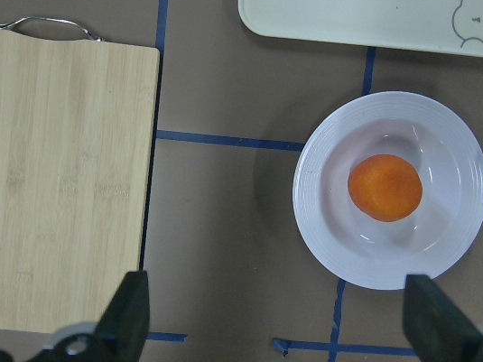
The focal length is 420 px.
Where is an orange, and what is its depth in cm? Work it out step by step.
Position in the image: (385, 188)
Edge pixels: (355, 203), (416, 172)
Span in pixels = sqrt((416 - 355)^2 + (203 - 172)^2) = 68 px
Physical span ≈ 7.3 cm
Depth = focal length * physical span / span in pixels = 420 * 7.3 / 68 = 45.1 cm
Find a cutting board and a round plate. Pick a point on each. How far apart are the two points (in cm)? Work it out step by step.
Cutting board: pixel (48, 120), depth ≈ 46.2 cm
Round plate: pixel (369, 253), depth ≈ 48.5 cm
Difference across the image ≈ 39.4 cm
Depth difference = 48.5 - 46.2 = 2.3 cm
Distance = sqrt(difference across the image^2 + depth difference^2) = sqrt(39.4^2 + 2.3^2) = 39.5 cm
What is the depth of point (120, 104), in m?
0.463
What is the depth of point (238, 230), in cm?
49.9
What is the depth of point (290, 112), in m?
0.486
